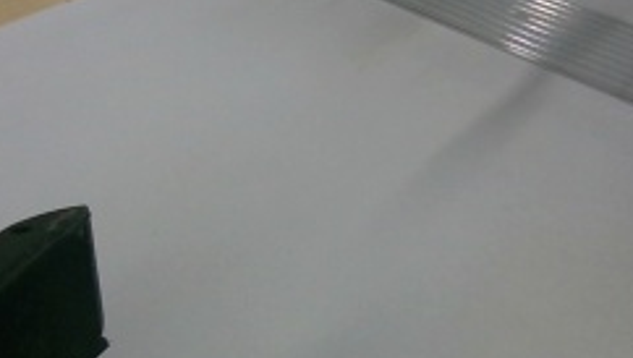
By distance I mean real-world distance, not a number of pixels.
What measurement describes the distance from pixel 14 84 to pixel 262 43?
14.8 cm

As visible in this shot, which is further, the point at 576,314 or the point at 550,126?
the point at 550,126

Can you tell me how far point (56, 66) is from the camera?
34.1cm

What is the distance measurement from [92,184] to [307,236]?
0.107m

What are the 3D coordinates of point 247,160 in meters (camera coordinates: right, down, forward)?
(-0.035, -0.009, 0.290)

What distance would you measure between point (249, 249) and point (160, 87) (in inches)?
5.17

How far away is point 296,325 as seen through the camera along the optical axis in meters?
0.225

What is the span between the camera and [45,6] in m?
0.425

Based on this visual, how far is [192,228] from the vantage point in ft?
0.844

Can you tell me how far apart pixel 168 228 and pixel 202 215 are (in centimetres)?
1.6

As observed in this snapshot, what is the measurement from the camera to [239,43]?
1.205 feet

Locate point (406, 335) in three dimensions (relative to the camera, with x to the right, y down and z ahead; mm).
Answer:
(36, 62, 224)

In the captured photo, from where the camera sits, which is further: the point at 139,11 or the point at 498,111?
the point at 139,11

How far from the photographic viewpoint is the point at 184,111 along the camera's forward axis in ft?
1.037

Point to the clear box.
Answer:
[584,14]

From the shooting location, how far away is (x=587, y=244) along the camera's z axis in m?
0.261

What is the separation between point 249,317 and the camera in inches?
8.90
